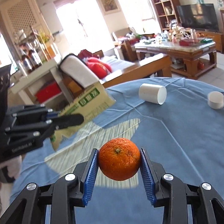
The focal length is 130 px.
The span of the orange located at [119, 161] from edge to edge is 0.04 m.
The blue-clothed counter located at [201, 160] is at a depth of 0.16 m.
The orange located at [119, 161] and the smaller white cylinder located at [215, 100] differ in depth, and the closer of them is the orange.
The segment joining the orange located at [119, 161] and the blue-clothed counter located at [201, 160] has a length of 0.14 m.
